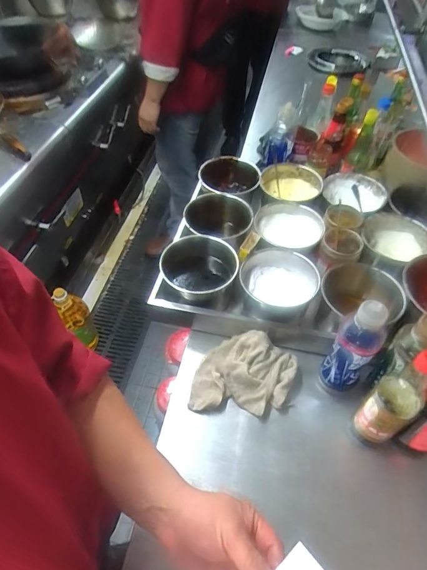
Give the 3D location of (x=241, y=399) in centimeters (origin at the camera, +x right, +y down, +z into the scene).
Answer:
(5.2, 20.8, 70.0)

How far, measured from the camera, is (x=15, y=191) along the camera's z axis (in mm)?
1449

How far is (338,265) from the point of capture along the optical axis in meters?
0.814

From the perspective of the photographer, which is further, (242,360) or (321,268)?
(321,268)

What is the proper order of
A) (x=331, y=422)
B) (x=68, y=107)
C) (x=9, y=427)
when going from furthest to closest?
(x=68, y=107), (x=331, y=422), (x=9, y=427)

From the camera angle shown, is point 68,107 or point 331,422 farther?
point 68,107

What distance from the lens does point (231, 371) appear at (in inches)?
28.08

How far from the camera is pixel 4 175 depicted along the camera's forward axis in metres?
1.219

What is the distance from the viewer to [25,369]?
12.65 inches

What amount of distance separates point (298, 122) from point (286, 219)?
0.452 meters

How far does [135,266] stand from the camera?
81.04 inches

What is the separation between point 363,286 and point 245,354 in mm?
316

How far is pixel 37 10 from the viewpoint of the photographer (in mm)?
2168

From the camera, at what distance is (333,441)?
0.662 m

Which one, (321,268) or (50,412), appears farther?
(321,268)

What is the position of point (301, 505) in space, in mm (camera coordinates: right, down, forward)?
(135, 337, 585)

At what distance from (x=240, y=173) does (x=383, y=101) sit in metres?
0.444

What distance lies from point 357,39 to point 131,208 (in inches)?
62.77

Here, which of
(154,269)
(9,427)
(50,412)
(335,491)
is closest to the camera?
(9,427)

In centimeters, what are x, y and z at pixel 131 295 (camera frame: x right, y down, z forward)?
(-41.1, 5.2, 191.5)

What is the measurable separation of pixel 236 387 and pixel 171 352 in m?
0.713

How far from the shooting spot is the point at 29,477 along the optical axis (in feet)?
1.015

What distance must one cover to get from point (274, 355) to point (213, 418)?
162 millimetres
